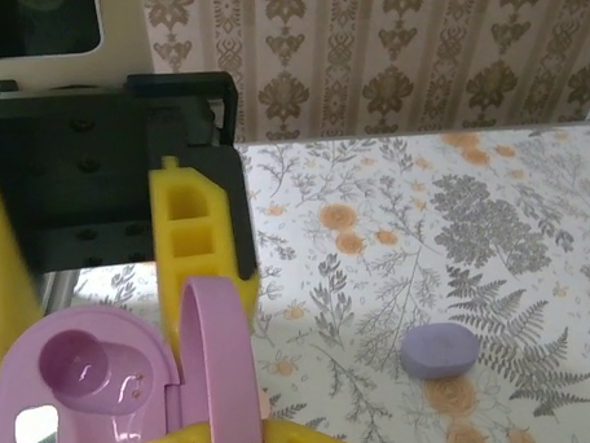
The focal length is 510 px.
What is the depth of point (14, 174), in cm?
15.0
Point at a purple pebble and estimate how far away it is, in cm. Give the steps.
Location: (437, 351)
Edges: (401, 351), (479, 351)
Size in pixels = 479 − 401 = 78 px
Actual size ≈ 5.9 cm
Depth = focal length × actual size / size in pixels = 510 × 5.9 / 78 = 38.6 cm
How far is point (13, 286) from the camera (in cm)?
13.2
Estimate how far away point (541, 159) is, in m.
0.594
